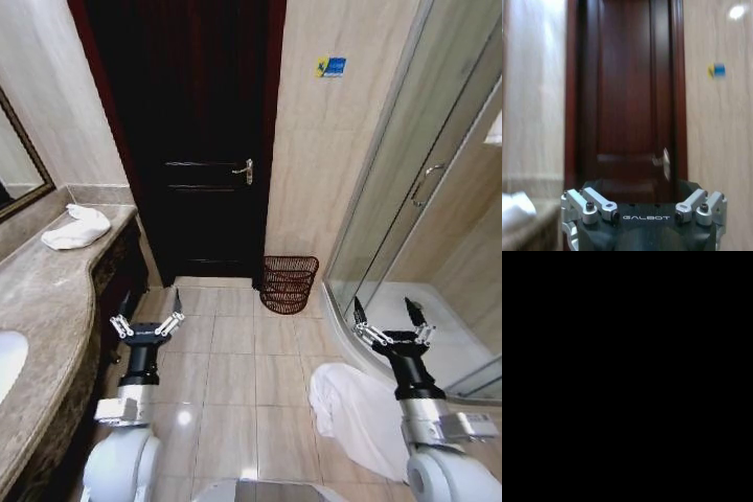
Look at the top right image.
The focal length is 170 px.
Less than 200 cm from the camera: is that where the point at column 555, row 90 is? yes
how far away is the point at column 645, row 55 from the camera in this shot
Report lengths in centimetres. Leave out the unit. 122.5
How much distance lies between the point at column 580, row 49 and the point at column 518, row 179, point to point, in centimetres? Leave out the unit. 76.0
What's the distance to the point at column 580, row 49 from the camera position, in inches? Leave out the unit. 47.9
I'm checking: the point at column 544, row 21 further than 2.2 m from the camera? no
